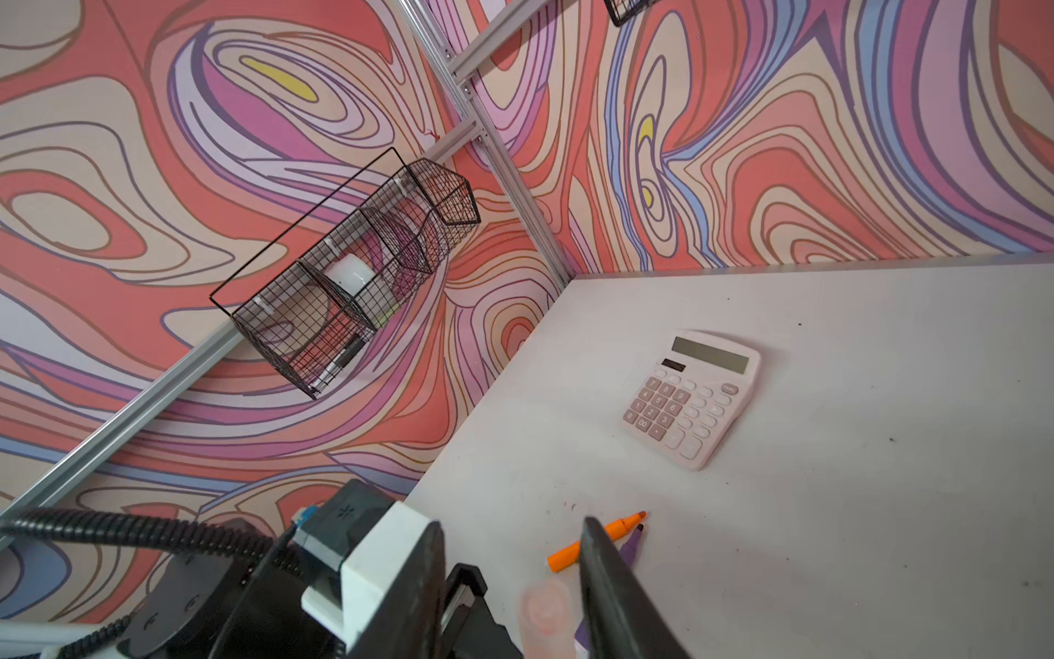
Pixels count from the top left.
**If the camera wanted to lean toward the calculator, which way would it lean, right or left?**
right

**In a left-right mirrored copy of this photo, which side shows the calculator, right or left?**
left

